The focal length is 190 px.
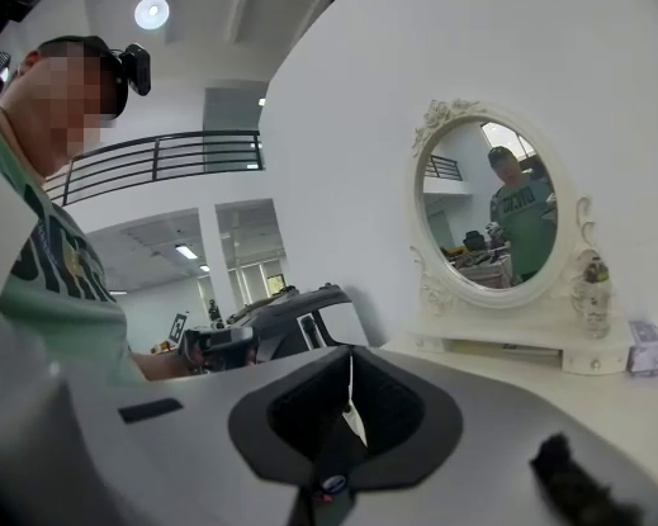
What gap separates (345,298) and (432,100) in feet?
3.179

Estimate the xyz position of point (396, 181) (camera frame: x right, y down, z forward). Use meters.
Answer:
(0.277, -0.340, 0.725)

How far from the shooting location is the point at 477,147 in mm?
427

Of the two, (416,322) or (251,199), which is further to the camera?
(251,199)

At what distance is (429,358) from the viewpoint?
61.2 centimetres

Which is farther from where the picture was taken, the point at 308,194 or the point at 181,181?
the point at 181,181

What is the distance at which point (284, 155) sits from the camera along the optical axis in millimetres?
1834

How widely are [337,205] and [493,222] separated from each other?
34.32 inches

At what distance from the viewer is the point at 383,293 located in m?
0.992

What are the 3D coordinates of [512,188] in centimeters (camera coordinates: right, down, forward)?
(52.1, -21.1, 37.8)

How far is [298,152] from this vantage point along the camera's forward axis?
1519 millimetres

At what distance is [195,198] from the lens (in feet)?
7.130

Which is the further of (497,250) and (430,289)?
(430,289)

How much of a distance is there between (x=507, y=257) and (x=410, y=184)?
0.435m

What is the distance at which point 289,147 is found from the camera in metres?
1.676

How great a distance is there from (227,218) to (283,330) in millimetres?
2726

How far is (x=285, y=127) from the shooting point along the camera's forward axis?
1.668 metres
